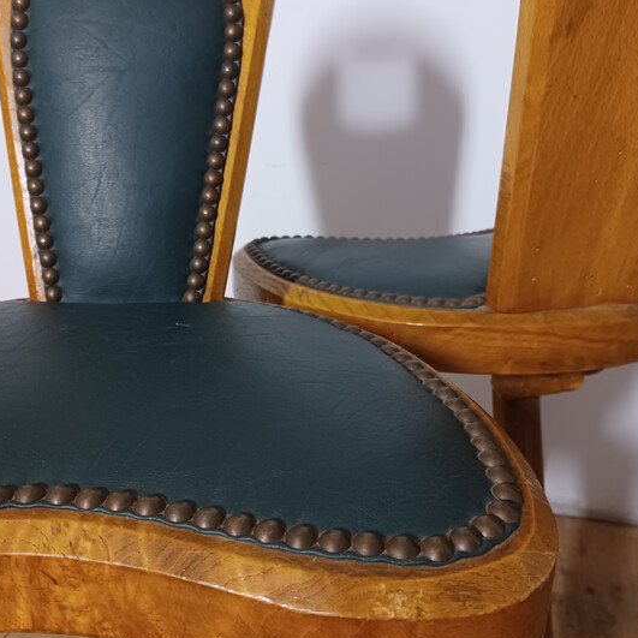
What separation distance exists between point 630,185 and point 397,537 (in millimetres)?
334

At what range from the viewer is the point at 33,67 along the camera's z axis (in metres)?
0.64

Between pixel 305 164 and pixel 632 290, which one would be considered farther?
pixel 305 164

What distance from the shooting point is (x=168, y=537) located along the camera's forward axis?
1.23ft

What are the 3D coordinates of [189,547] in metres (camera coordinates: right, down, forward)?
(-0.06, 0.10, 0.37)

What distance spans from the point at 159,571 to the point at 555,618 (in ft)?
2.90

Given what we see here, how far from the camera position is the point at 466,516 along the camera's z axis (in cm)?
38

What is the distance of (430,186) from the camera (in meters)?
1.24

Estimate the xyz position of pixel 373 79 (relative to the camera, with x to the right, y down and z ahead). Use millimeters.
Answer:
(78, -347, 1214)

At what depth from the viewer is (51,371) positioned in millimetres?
470

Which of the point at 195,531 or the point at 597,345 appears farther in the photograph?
the point at 597,345

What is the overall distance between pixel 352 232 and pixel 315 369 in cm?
82

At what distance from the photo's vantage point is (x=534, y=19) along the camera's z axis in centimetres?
49

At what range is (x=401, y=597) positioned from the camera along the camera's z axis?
0.35 m

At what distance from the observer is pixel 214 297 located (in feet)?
2.22

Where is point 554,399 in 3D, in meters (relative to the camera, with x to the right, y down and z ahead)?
(0.36, 0.12, 1.30)

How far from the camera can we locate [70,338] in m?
0.53

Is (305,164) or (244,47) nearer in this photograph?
(244,47)

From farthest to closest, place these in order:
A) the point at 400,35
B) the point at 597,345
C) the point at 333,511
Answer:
the point at 400,35
the point at 597,345
the point at 333,511

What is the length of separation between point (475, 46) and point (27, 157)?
28.8 inches

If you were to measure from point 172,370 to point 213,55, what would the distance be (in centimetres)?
29

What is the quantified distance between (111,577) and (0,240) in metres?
1.25

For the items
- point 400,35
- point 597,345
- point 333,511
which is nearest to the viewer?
point 333,511
